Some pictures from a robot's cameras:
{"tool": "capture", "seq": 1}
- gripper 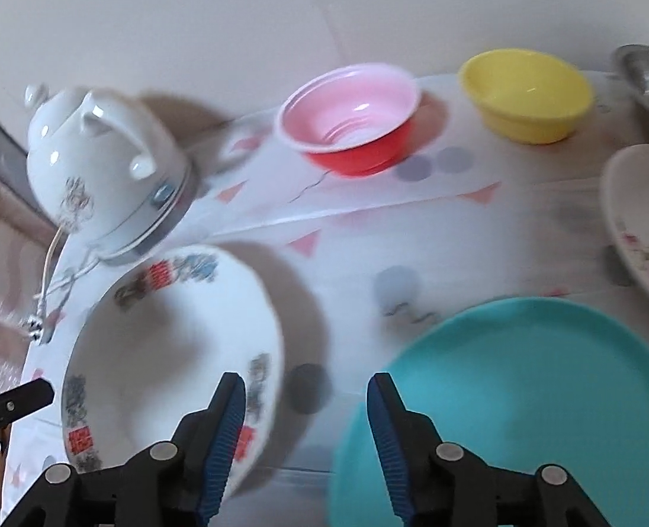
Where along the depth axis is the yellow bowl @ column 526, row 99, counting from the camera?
That's 11.1 inches.
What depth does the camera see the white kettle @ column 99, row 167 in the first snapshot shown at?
It's 10.3 inches away.
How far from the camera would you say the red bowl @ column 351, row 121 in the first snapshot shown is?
It's 12.8 inches away.
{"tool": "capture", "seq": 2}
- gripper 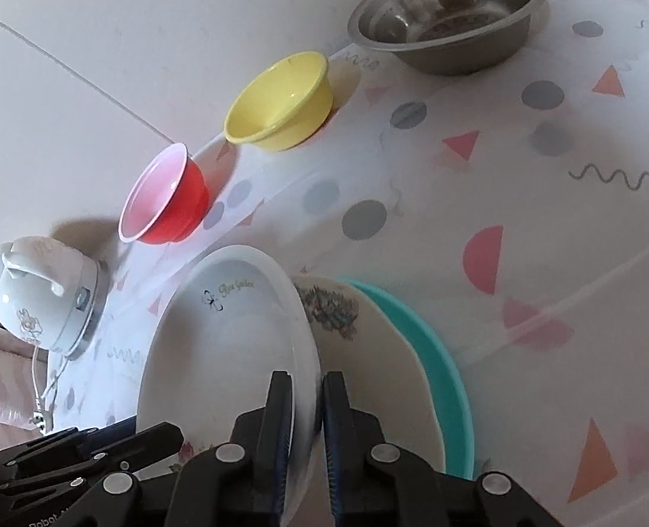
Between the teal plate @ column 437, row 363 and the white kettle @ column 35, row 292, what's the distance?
Estimated: 17.5 inches.
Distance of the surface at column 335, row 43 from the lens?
Roughly 14.7 inches.
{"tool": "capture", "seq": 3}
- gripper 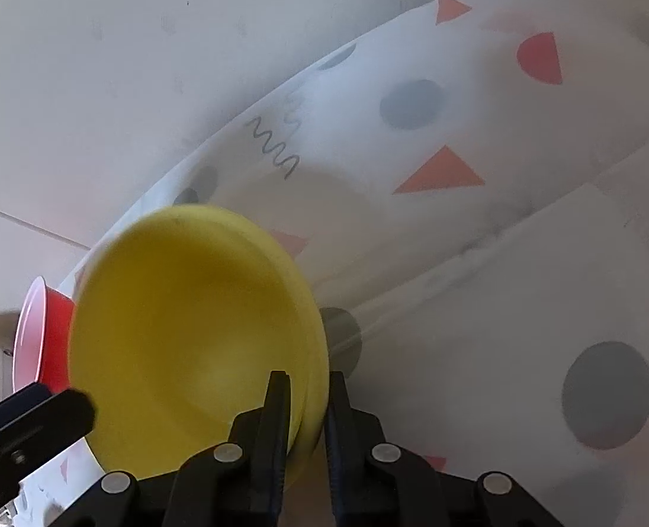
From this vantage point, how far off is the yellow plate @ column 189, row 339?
Looks like 6.1 inches.
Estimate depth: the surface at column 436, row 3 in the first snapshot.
11.2 inches or so.
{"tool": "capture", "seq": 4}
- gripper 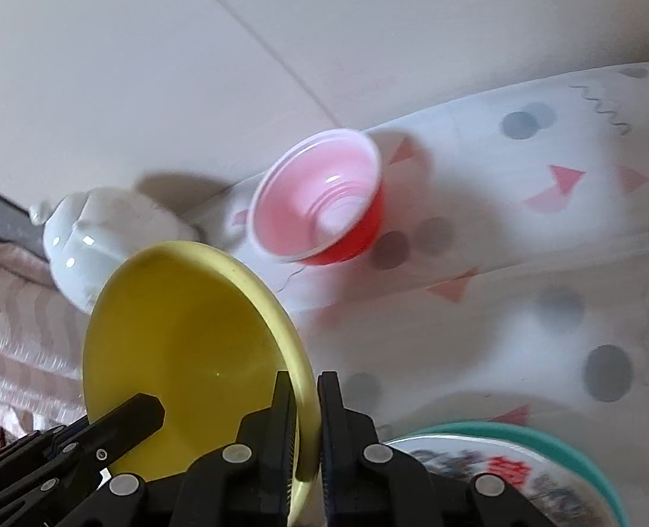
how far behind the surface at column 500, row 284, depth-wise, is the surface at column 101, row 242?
My estimate is 2.4 inches.
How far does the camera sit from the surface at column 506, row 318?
Estimated at 7.6 inches.
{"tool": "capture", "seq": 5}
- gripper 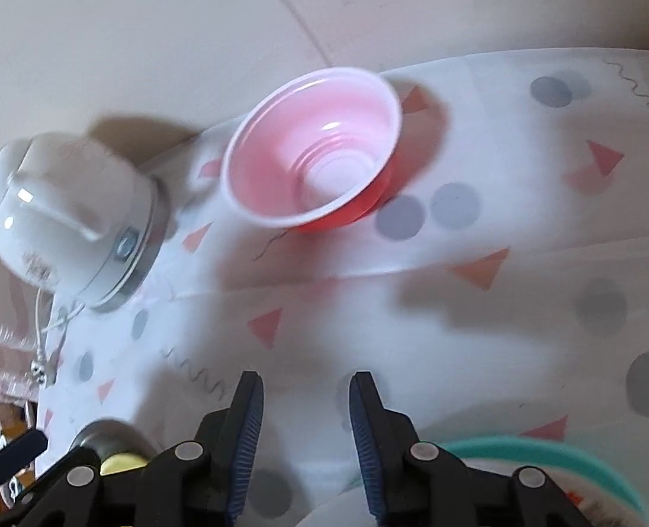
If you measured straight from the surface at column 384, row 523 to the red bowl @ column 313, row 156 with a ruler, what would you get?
Looks like 9.4 inches.
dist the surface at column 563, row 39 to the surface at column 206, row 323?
Around 14.3 inches, point to point.
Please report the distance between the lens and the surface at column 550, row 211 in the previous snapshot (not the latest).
Its depth is about 8.0 inches.
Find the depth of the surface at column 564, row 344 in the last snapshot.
Depth: 5.7 inches.
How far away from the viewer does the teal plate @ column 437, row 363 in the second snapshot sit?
The camera is 6.2 inches from the teal plate @ column 437, row 363 in the second snapshot.
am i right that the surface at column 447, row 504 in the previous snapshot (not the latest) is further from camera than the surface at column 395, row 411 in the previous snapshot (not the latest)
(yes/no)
No
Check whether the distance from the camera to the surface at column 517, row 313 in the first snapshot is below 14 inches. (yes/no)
Yes
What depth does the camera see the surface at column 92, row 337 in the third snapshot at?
Close to 5.4 inches.
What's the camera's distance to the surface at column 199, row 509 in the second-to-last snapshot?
Estimated at 2.2 inches.
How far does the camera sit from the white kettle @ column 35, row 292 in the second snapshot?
Depth: 13.5 inches.
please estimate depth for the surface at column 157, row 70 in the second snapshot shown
It's 13.5 inches away.
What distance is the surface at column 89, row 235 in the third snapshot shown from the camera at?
11.8 inches from the camera.
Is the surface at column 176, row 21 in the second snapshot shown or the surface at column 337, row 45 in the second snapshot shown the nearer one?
Pretty sure it's the surface at column 176, row 21 in the second snapshot shown.
